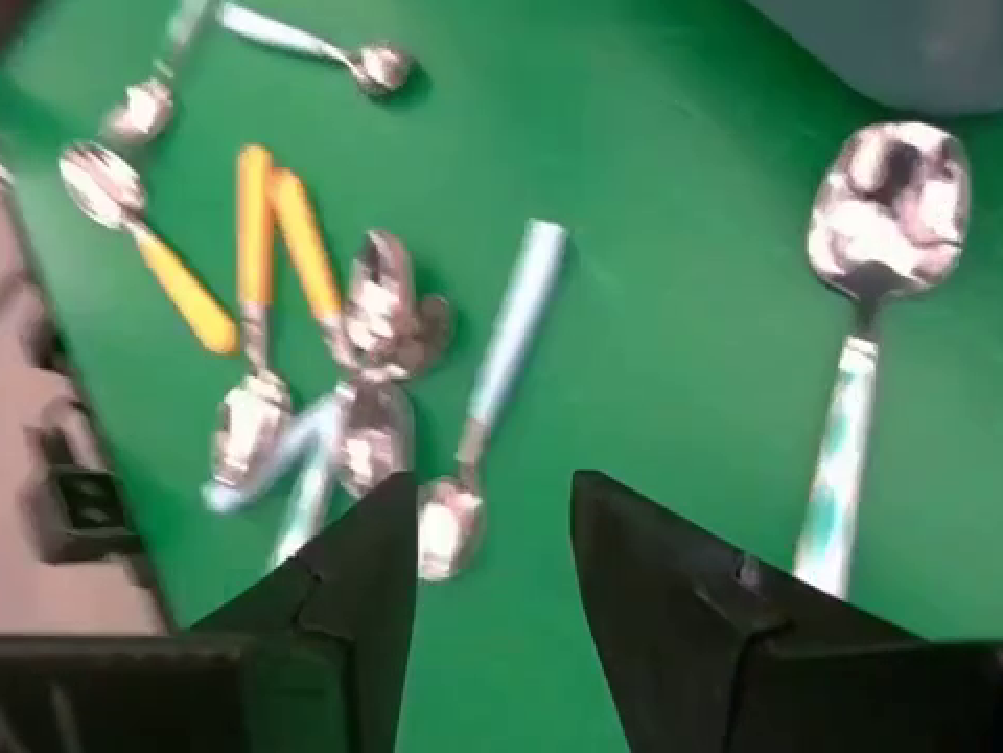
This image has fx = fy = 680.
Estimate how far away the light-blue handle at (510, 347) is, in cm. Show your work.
Physical size ≈ 8.8 cm
Edges: (485, 425), (551, 224)
Size in pixels = sqrt((551 - 485)^2 + (425 - 224)^2) = 212 px
Depth = focal length * physical size / size in pixels = 680 * 8.8 / 212 = 28.2 cm
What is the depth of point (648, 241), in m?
0.271
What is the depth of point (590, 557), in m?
0.096
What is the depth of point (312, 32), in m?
0.385
